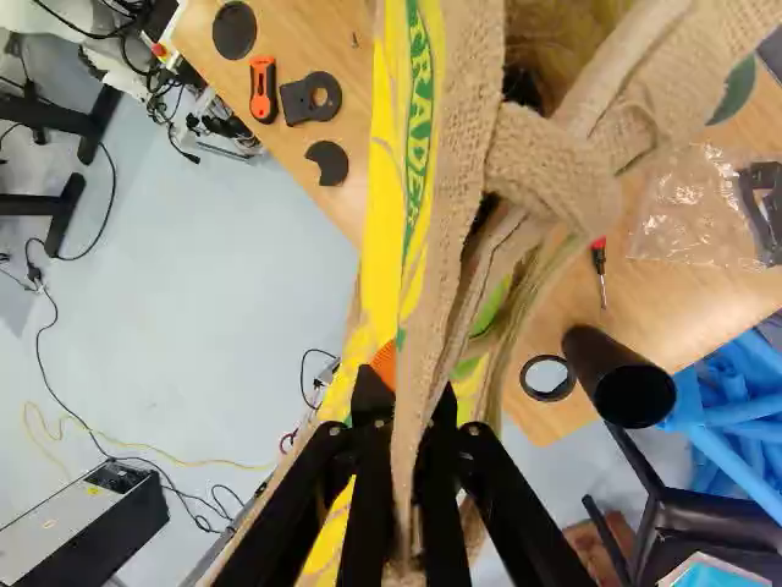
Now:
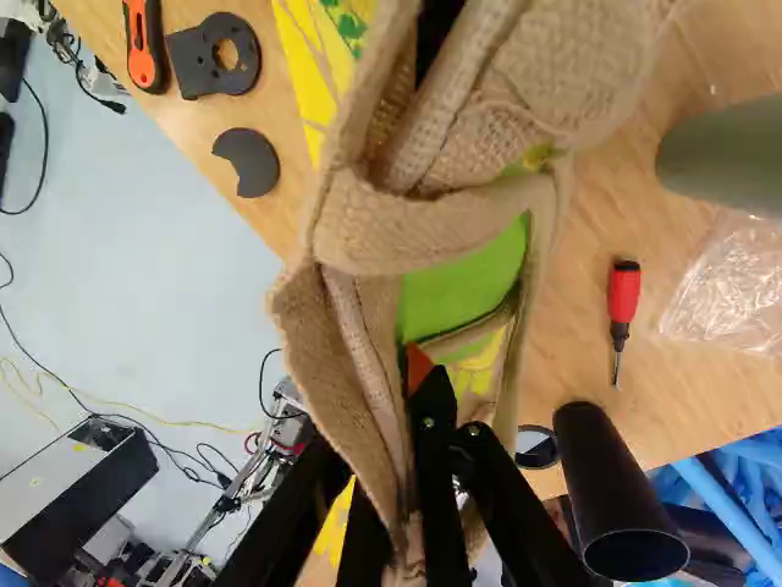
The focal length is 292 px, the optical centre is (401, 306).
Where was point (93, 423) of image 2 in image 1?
[109, 467]
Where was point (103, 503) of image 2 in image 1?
[111, 552]
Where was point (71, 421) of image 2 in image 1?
[86, 467]
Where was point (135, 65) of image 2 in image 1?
[255, 105]
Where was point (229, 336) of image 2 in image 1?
[256, 363]
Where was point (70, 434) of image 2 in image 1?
[86, 478]
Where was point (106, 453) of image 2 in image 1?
[121, 495]
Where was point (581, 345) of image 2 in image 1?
[573, 275]
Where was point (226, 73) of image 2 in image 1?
[318, 108]
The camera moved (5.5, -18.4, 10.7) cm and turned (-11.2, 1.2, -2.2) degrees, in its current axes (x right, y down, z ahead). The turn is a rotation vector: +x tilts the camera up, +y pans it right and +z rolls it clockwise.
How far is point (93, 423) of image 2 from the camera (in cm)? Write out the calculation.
Match in image 1: (109, 467)
Lens distortion: too large to triangulate
Depth by eye ≈ 200.4 cm
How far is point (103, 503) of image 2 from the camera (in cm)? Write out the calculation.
Match in image 1: (111, 552)
Lens distortion: too large to triangulate
Depth by eye ≈ 178.3 cm
